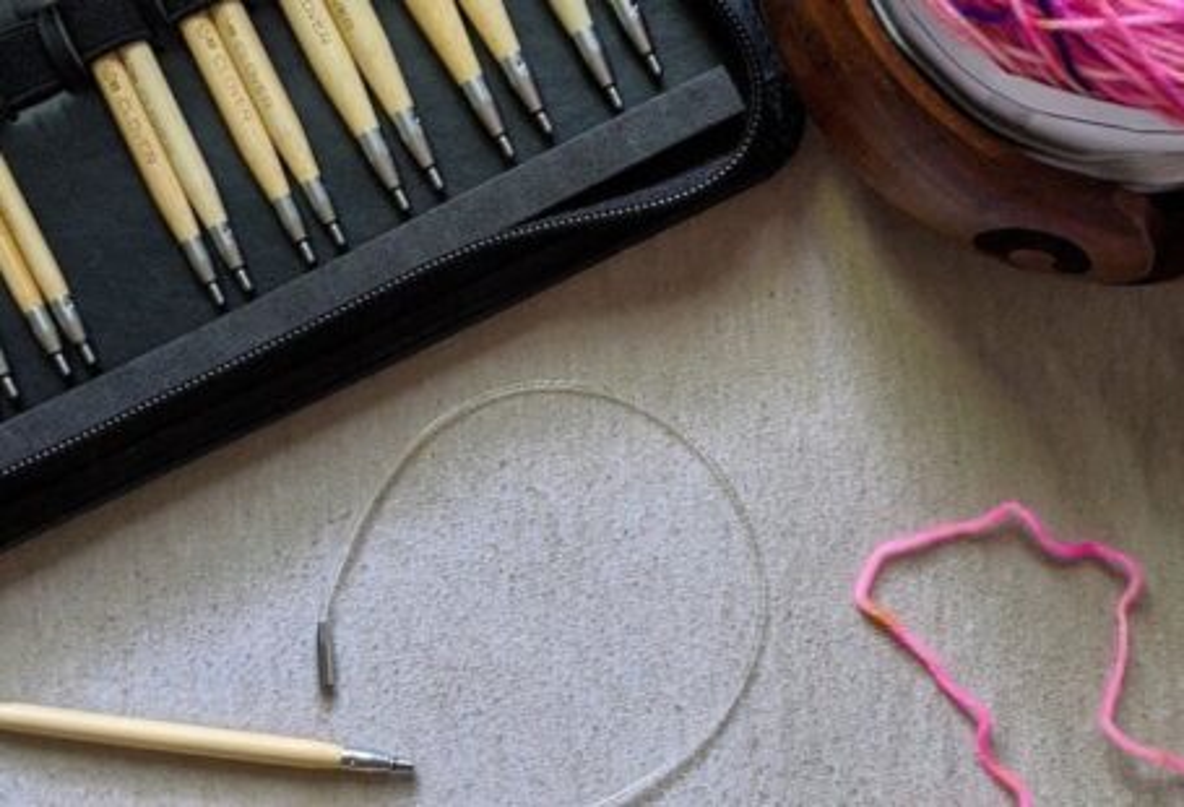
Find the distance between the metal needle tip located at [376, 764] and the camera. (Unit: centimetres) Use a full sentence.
Relative to the camera, the metal needle tip located at [376, 764] sits at a depth of 60 centimetres.
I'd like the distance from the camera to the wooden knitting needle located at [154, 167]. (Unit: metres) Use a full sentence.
The wooden knitting needle located at [154, 167] lies at roughly 0.60 metres from the camera.
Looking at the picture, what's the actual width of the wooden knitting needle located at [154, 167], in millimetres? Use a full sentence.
The width across the wooden knitting needle located at [154, 167] works out to 7 millimetres.
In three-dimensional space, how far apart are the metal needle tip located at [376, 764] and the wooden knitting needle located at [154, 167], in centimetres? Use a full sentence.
The distance separating the metal needle tip located at [376, 764] and the wooden knitting needle located at [154, 167] is roughly 14 centimetres.
